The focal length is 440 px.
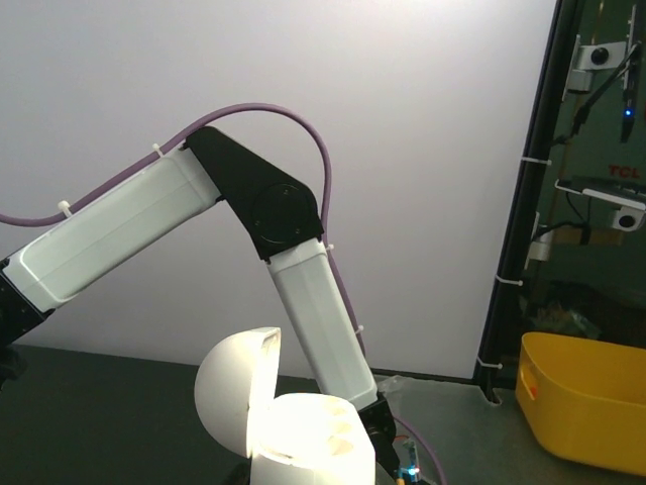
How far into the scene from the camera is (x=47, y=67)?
0.698 m

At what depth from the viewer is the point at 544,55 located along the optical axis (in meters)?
0.700

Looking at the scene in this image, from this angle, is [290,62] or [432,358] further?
[432,358]

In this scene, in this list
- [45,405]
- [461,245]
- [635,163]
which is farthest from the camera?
[635,163]

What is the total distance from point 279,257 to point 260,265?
0.406 meters

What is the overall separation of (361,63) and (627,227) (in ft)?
1.803

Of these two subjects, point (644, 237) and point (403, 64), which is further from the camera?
point (644, 237)

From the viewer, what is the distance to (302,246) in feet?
1.248

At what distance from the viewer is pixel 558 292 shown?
2.794 metres

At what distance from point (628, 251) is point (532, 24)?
252.7cm

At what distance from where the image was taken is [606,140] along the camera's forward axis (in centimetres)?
246.7

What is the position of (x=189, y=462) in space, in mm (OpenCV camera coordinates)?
(-169, 276, 542)

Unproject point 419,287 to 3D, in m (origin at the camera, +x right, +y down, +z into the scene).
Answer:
(0.172, 0.081, 0.795)

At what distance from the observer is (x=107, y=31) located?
68.7cm

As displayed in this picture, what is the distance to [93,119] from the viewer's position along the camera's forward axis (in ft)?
2.361

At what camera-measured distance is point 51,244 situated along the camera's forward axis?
1.113 feet

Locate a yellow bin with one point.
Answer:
(630, 404)

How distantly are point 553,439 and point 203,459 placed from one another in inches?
19.23
